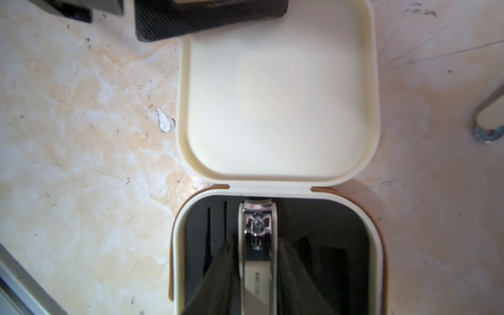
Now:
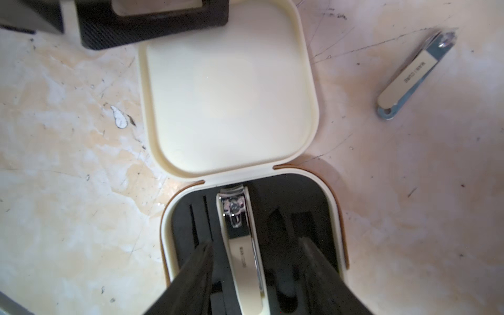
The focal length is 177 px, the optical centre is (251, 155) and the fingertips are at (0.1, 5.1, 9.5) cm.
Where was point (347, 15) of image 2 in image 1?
[438, 12]
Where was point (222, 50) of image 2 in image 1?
[276, 46]
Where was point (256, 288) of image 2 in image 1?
out of view
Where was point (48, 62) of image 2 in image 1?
[101, 61]
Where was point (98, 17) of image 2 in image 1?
[154, 3]
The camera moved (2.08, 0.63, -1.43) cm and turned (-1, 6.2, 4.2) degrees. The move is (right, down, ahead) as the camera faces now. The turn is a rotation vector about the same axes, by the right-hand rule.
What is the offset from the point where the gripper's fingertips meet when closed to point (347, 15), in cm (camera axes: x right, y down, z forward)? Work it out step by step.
In image 1: (438, 12)
Lens distortion: small
Corrected for the turn = (438, 12) rotated by (1, -6.2, -4.2) degrees = (394, 9)
Parallax in x = 394 - 347 = 47 px
Pixels from centre = 394 - 251 = 143 px
Depth = (focal length * move right - pixels from centre * move ahead) / parallax = (177 * 2.08 - 143 * (-1.43)) / 47 = (368.16 - (-204.49)) / 47 = 572.65 / 47 = 12.2 cm
Right of the camera: about 6.6 cm
Down from the camera: about -9.0 cm
Offset = (right, down, depth) - fingertips = (6.6, -9.0, 12.2) - (0.1, 5.1, 9.5) = (6.5, -14.1, 2.7) cm
Between the fingers? no
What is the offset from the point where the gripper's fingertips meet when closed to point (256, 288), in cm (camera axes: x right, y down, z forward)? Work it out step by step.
In image 1: out of view, so can't triangulate
Depth by eye: about 11.4 cm
Right of the camera: about 0.3 cm
Down from the camera: about 8.0 cm
Offset = (right, down, depth) - fingertips = (0.3, 8.0, 11.4) - (0.1, 5.1, 9.5) = (0.2, 2.9, 1.9) cm
Between the fingers? no
